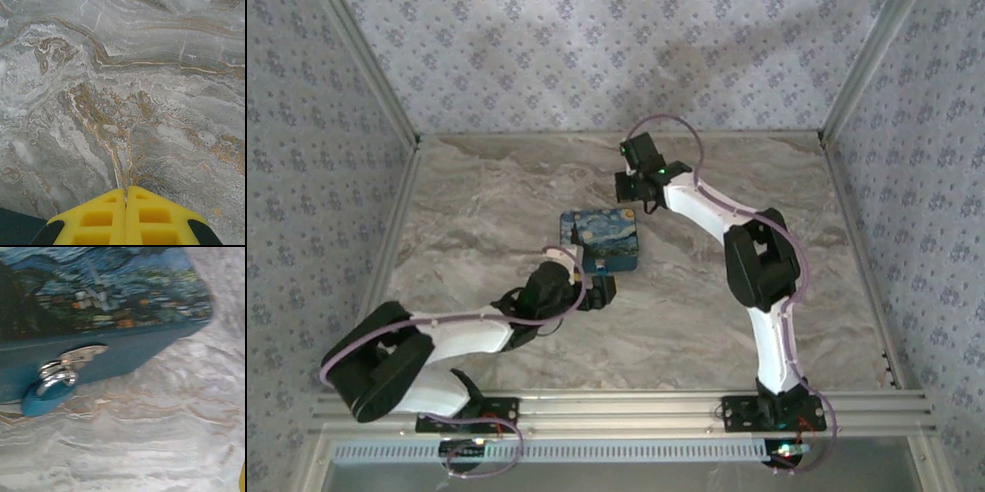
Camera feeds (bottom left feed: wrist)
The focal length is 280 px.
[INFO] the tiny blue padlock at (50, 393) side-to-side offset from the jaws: left: 0.024 metres
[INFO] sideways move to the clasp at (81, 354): left: 0.008 metres
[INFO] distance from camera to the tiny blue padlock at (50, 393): 0.139 metres
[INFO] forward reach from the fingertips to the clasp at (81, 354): 0.041 metres
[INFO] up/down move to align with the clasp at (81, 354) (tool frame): up: 0.025 metres
